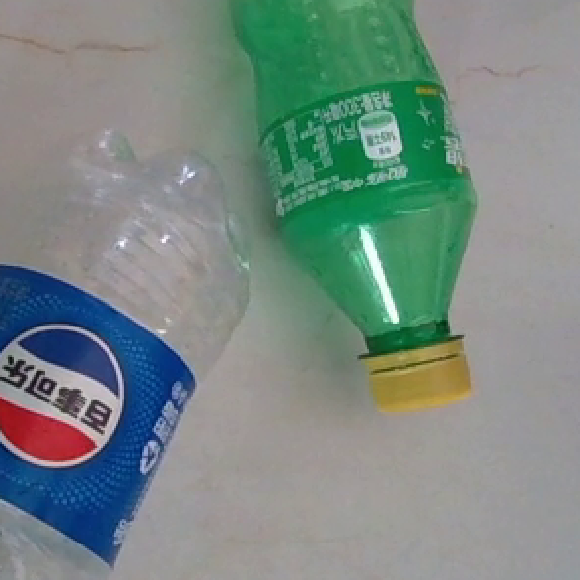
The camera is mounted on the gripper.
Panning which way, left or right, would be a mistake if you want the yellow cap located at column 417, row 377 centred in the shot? left
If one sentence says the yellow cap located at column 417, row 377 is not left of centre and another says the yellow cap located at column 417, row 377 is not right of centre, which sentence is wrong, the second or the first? the second
